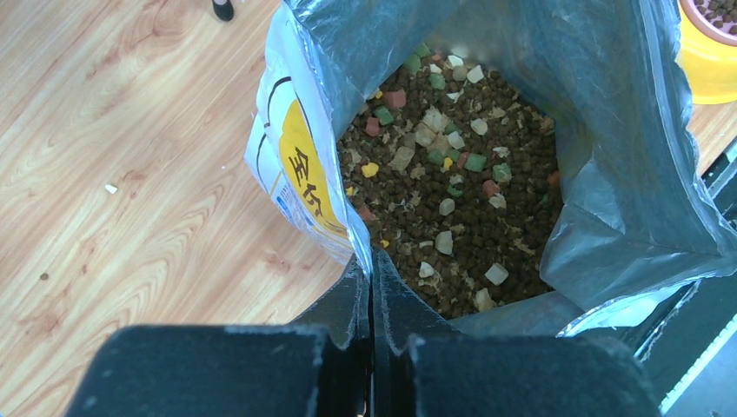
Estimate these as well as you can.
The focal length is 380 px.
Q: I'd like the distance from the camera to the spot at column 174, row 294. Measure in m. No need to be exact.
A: 0.40 m.
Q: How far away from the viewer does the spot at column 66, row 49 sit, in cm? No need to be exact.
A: 40 cm.
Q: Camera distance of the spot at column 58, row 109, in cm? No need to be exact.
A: 40 cm.
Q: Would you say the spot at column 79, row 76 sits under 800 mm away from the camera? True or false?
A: True.
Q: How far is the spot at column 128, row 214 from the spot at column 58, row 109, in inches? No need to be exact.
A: 5 in.
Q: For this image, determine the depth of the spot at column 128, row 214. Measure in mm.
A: 403 mm.
